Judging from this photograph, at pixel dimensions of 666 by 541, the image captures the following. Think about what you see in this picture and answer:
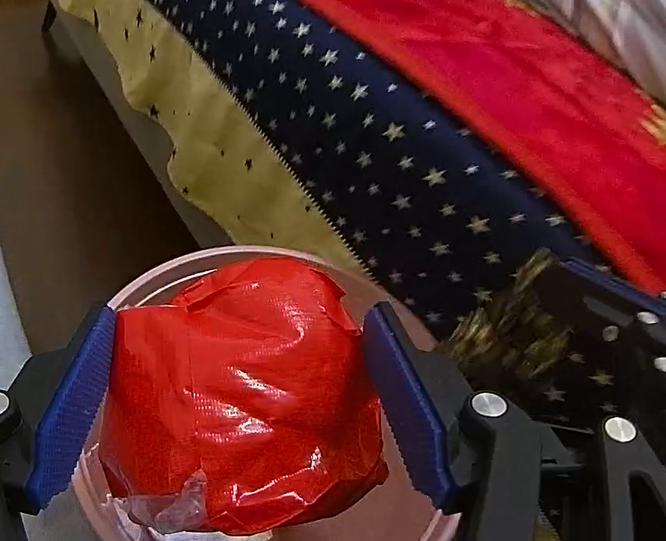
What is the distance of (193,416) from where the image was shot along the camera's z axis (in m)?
0.101

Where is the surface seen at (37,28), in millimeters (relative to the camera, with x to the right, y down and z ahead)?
(-808, -656, 1020)

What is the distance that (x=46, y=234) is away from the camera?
0.678 metres

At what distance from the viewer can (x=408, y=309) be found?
1.139 ft

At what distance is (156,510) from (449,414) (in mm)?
70

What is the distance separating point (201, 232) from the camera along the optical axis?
0.540 metres

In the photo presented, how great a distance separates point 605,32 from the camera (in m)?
0.524

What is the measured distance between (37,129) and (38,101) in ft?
0.358

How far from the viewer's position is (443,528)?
0.255 metres

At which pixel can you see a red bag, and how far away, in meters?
[243,397], 0.106 meters

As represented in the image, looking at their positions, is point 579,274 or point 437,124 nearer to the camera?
point 579,274

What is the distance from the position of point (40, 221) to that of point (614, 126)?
80.2cm

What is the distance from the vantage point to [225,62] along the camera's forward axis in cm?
39.4

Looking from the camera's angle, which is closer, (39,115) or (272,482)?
(272,482)

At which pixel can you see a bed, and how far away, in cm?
[517, 85], 32.5 cm

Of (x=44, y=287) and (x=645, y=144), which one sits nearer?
(x=645, y=144)

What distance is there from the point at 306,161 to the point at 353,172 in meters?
0.047

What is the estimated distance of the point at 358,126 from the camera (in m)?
0.318

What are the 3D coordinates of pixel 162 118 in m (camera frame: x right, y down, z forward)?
(-0.201, -0.179, 0.525)
